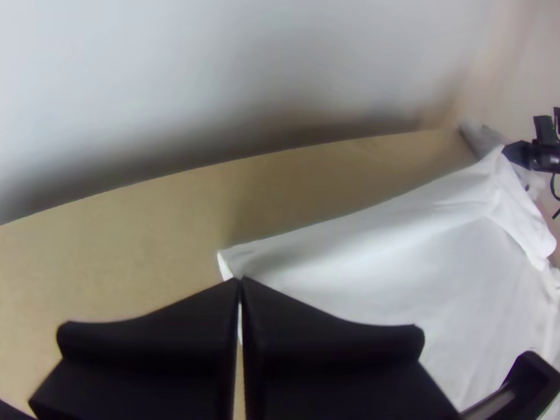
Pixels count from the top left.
**Question:** Checking: how far is pixel (175, 217) from my camera right now (centimetres)?
**Answer:** 20.0 centimetres

**Question:** Depth to pixel (184, 294), please. In centimetres, please.
**Answer:** 16.4 centimetres

**Question:** What's the camera's distance to pixel (293, 46) (centimetres)?
**Answer:** 38.4 centimetres

**Question:** Need depth of pixel (260, 299) from the camera. In centimetres, please.
**Answer:** 7.1 centimetres

**Question:** Tell me the distance from the viewpoint to pixel (75, 204). In centimetres, please.
**Answer:** 18.1 centimetres

**Question:** the depth at pixel (291, 271) (centimetres)?
**Answer:** 18.7 centimetres

